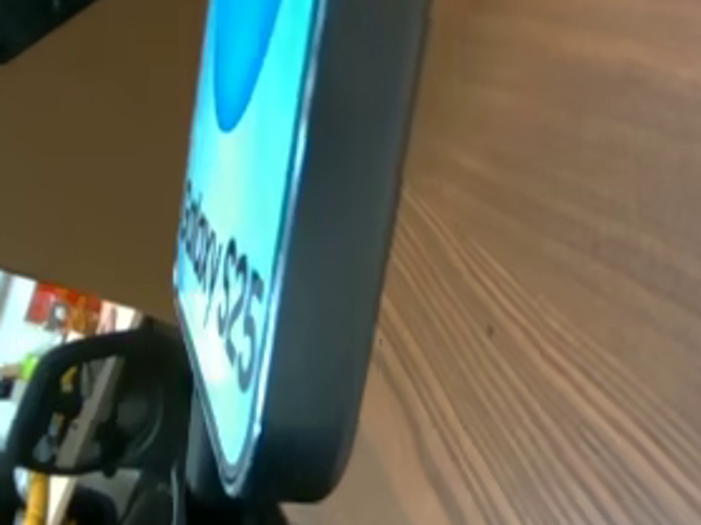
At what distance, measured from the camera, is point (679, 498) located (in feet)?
1.089

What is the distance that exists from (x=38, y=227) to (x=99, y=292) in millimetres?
100

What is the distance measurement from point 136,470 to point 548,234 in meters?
1.831

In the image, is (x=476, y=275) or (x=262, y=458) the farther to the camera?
(x=476, y=275)

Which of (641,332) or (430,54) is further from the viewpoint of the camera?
(430,54)

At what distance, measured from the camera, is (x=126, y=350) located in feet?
6.207

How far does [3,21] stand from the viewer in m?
0.221

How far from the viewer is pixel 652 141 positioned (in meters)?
0.403

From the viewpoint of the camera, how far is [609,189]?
419mm

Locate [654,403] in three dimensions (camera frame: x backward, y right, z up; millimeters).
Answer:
(-356, 120, -56)

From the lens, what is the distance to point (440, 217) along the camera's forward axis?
557 millimetres

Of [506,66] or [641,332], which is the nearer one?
[641,332]

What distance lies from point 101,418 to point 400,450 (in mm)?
1624

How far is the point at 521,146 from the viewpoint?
500 mm

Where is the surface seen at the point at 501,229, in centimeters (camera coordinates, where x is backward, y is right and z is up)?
(-49.2, 8.4, 1.9)

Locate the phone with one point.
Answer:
(292, 129)

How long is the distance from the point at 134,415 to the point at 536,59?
1694mm

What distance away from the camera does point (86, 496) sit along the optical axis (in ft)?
7.408
